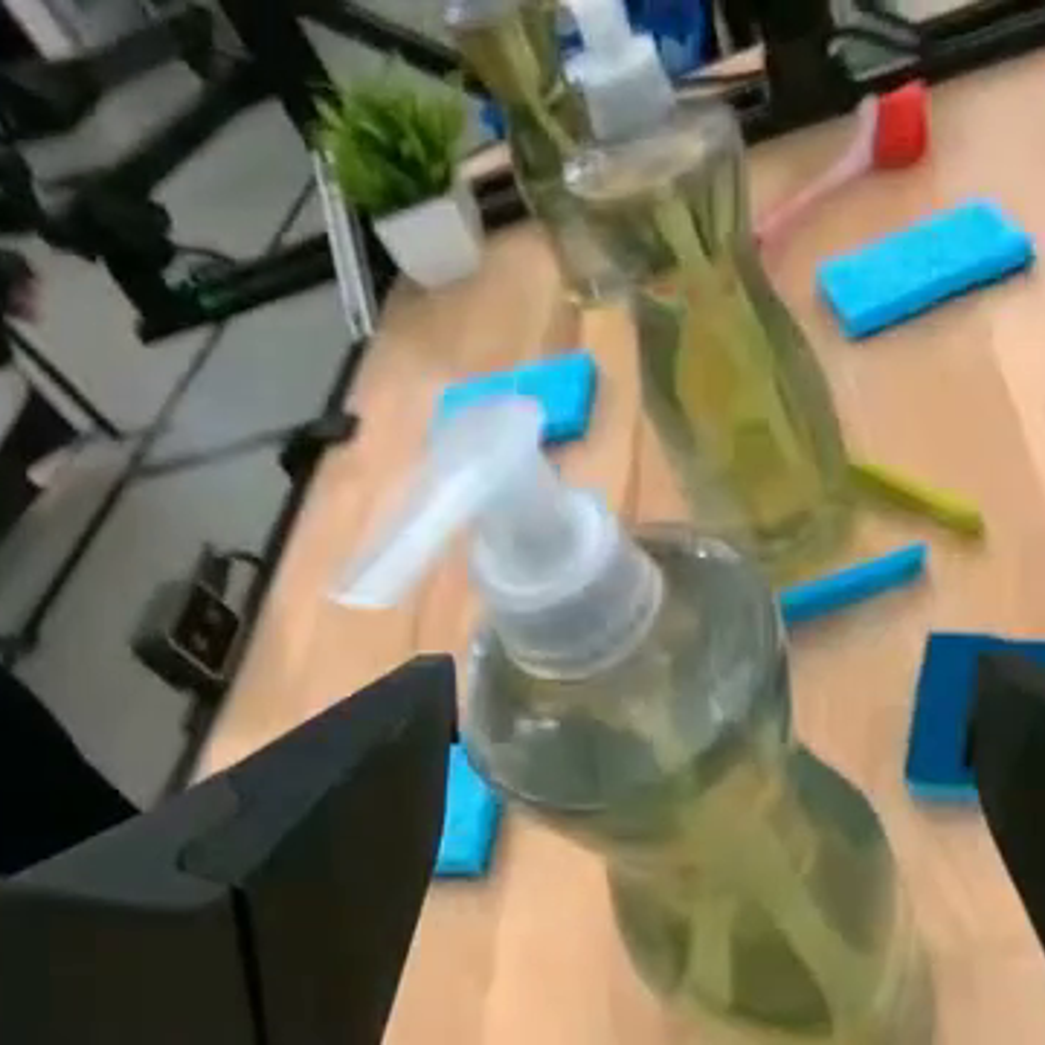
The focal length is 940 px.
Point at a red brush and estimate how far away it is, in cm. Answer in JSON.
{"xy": [886, 146], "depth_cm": 61.3}
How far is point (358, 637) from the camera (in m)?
0.501
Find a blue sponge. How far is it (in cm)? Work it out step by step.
Position in the image: (965, 248)
Edge pixels: (832, 304), (1017, 227)
Span in the image = √((1017 - 832)² + (304 - 227)²) = 200 px
Real span ≈ 10.6 cm
Depth = focal length · real span / span in the image = 940 · 10.6 / 200 = 49.8 cm
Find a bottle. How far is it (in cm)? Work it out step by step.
Position in the image: (628, 724)
Edge pixels: (562, 831), (784, 653)
Span in the image = √((784 - 562)² + (831 - 653)²) = 285 px
Real span ≈ 4.7 cm
Depth = focal length · real span / span in the image = 940 · 4.7 / 285 = 15.5 cm
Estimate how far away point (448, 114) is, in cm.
67.6
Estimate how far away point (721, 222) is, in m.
0.317
